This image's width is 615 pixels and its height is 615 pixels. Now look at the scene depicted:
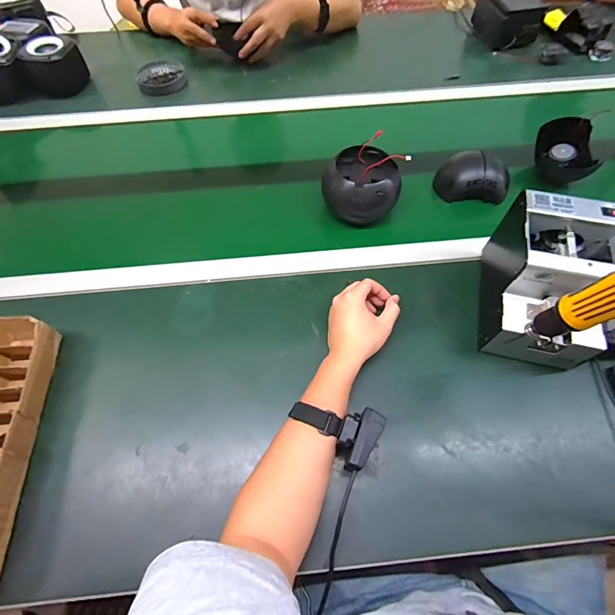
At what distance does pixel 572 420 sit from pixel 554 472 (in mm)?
78

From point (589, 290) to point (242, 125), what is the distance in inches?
40.69

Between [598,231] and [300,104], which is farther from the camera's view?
[300,104]

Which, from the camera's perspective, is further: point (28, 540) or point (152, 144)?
point (152, 144)

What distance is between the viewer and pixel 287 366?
0.515 meters

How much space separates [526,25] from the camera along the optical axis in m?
0.935

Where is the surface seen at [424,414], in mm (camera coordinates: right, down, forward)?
(155, 141, 485)

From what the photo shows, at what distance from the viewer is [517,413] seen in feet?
1.585

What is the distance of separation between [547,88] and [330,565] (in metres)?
1.088

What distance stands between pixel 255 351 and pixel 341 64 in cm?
79.3

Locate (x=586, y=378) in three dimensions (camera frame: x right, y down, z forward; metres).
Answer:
(0.388, 0.099, 0.508)

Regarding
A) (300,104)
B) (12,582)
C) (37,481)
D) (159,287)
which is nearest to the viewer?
(12,582)

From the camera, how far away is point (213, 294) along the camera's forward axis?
1.880ft

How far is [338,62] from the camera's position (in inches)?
36.12

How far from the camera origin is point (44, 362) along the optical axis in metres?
0.496

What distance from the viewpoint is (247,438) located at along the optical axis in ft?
1.553

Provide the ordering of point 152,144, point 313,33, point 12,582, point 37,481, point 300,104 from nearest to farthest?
point 12,582
point 37,481
point 300,104
point 313,33
point 152,144

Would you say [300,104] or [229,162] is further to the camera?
[229,162]

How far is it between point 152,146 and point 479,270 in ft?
3.233

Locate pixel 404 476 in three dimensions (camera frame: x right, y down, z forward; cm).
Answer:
(12.0, 20.9, 45.3)

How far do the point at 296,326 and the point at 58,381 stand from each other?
344 millimetres

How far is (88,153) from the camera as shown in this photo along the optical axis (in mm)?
1042

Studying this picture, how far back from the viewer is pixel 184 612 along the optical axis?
23.7 centimetres
